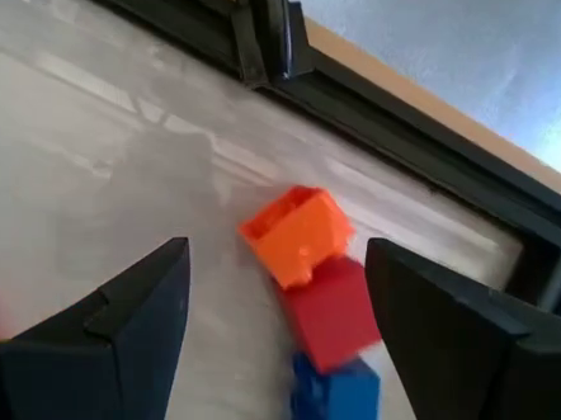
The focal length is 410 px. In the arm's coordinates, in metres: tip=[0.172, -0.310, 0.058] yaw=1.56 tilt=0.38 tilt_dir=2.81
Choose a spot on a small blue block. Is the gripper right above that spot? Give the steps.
Small blue block: at (334, 396)
Where the gripper would land: (255, 246)
Gap right in the image ≈ 0.030 m
Gap up in the image ≈ -0.054 m
Image right, in the arm's axes = (cos(yaw), sin(yaw)) = (cos(1.56), sin(1.56)) = (0.011, 1.000)
Image up, in the arm's axes = (-sin(yaw), cos(yaw)) = (-1.000, 0.011)
Move = gap right × image right + gap up × image up = 0.030 × (0.011, 1.000) + (-0.054) × (-1.000, 0.011) = (0.054, 0.029) m
Goal = tip + move = (0.172, -0.310) + (0.054, 0.029) = (0.226, -0.281) m
Length of the move = √(0.054² + 0.029²) = 0.061 m
Lined up (within 0.02 m)? 0.061 ≥ 0.02, so no
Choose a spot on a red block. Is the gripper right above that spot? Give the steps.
Red block: at (329, 310)
Where the gripper would land: (255, 246)
Gap right in the image ≈ 0.027 m
Gap up in the image ≈ -0.023 m
Image right, in the arm's axes = (cos(yaw), sin(yaw)) = (cos(1.56), sin(1.56)) = (0.011, 1.000)
Image up, in the arm's axes = (-sin(yaw), cos(yaw)) = (-1.000, 0.011)
Move = gap right × image right + gap up × image up = 0.027 × (0.011, 1.000) + (-0.023) × (-1.000, 0.011) = (0.023, 0.027) m
Goal = tip + move = (0.172, -0.310) + (0.023, 0.027) = (0.195, -0.283) m
Length of the move = √(0.023² + 0.027²) = 0.035 m
Lined up (within 0.02 m)? 0.035 ≥ 0.02, so no
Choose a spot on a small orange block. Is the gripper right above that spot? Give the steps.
Small orange block: at (298, 231)
Where the gripper would land: (255, 246)
Gap right in the image ≈ 0.015 m
Gap up in the image ≈ 0.005 m
Image right, in the arm's axes = (cos(yaw), sin(yaw)) = (cos(1.56), sin(1.56)) = (0.011, 1.000)
Image up, in the arm's axes = (-sin(yaw), cos(yaw)) = (-1.000, 0.011)
Move = gap right × image right + gap up × image up = 0.015 × (0.011, 1.000) + 0.005 × (-1.000, 0.011) = (-0.005, 0.015) m
Goal = tip + move = (0.172, -0.310) + (-0.005, 0.015) = (0.167, -0.295) m
Length of the move = √((-0.005)² + 0.015²) = 0.016 m
Lined up (within 0.02 m)? 0.016 < 0.02, so yes
